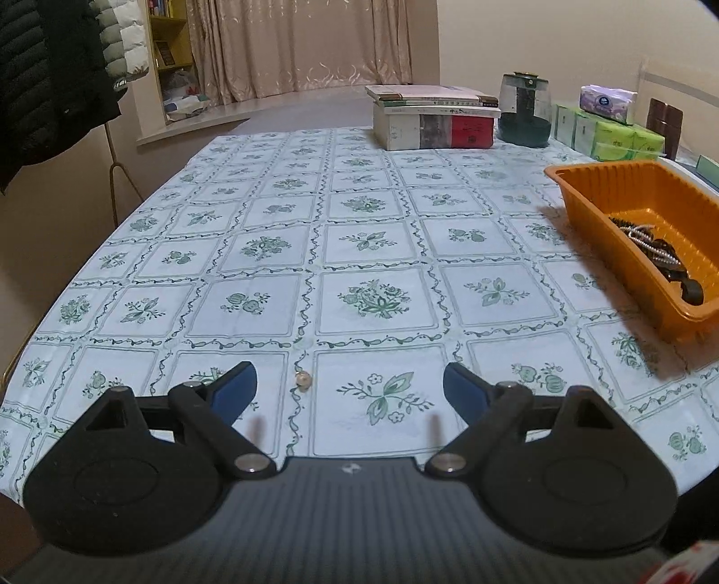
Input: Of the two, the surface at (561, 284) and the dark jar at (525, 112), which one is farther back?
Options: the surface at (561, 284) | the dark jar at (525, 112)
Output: the dark jar at (525, 112)
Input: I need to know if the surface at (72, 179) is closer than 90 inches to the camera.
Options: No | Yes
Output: Yes
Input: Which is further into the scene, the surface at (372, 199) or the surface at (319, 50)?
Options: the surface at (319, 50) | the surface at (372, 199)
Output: the surface at (319, 50)
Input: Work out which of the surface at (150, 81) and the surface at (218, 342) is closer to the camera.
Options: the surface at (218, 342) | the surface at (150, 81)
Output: the surface at (218, 342)
